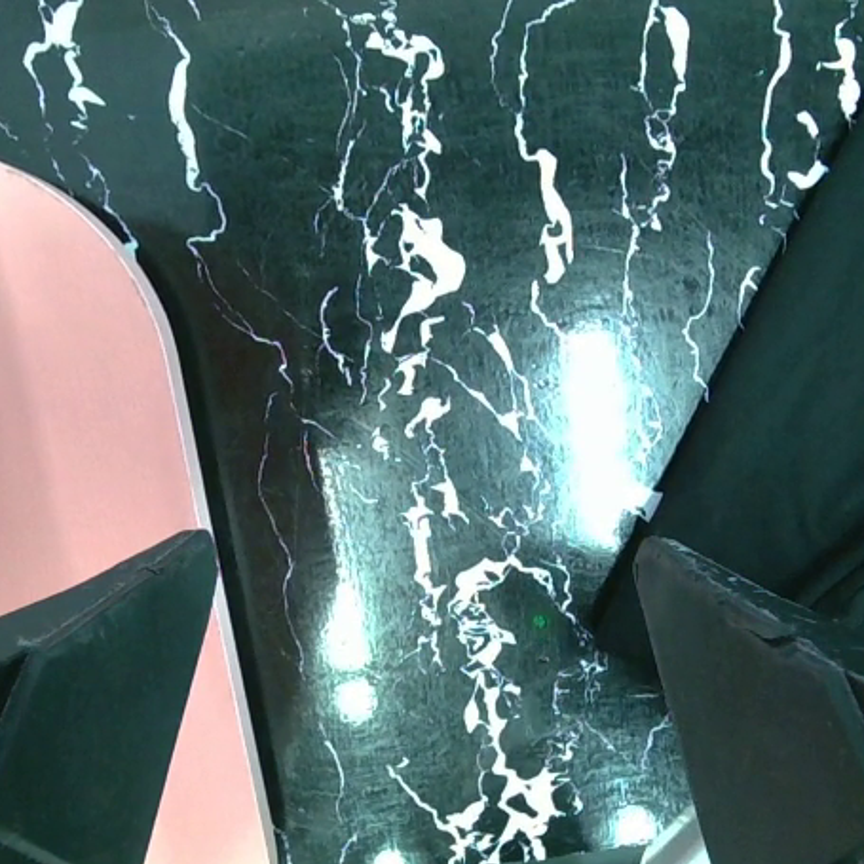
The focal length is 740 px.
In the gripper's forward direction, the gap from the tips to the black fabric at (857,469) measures 13 cm.
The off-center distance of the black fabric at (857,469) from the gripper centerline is 19 cm right.
